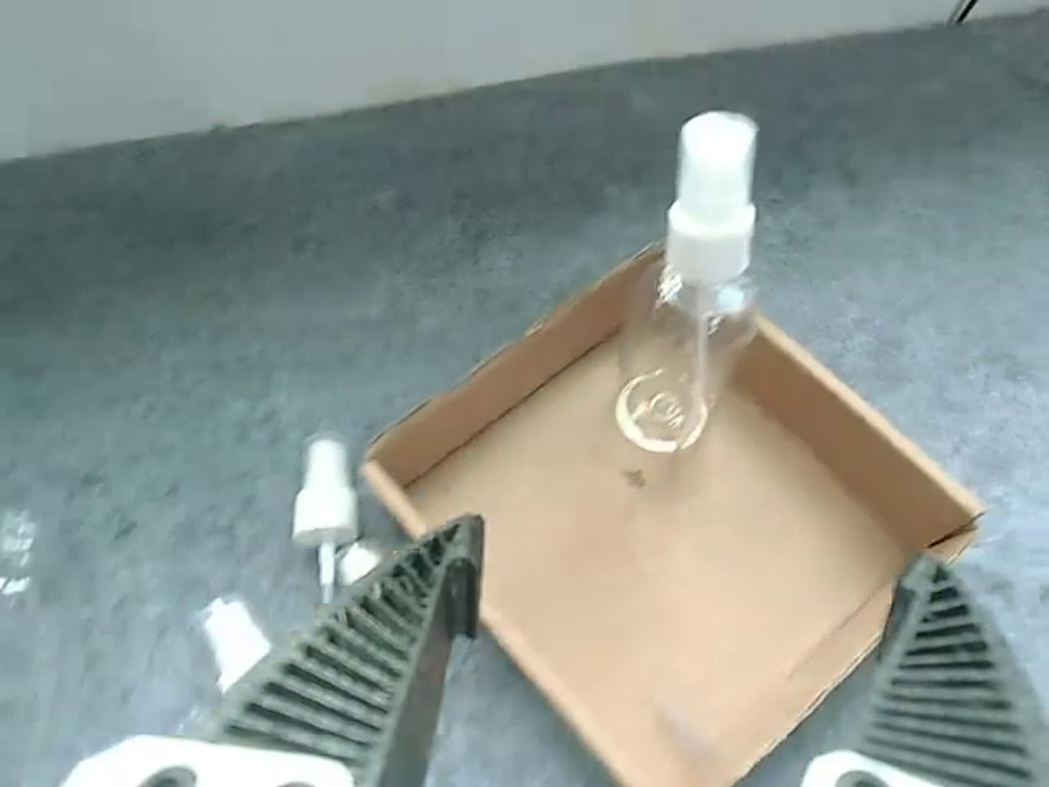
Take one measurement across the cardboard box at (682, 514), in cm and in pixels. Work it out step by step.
True size ≈ 16.0 cm
Endpoints: (523, 338), (836, 683)
Apparent size = √((836 - 523)² + (683 - 338)²) = 466 px
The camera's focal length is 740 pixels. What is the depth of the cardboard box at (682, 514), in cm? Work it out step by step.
Distance from the camera = focal length × true size / apparent size = 740 × 16.0 / 466 = 25.4 cm
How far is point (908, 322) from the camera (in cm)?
33.9
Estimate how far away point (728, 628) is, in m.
0.276
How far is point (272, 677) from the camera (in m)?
0.083
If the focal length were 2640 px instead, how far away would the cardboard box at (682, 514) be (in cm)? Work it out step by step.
Distance from the camera = focal length × true size / apparent size = 2640 × 16.0 / 466 = 90.6 cm
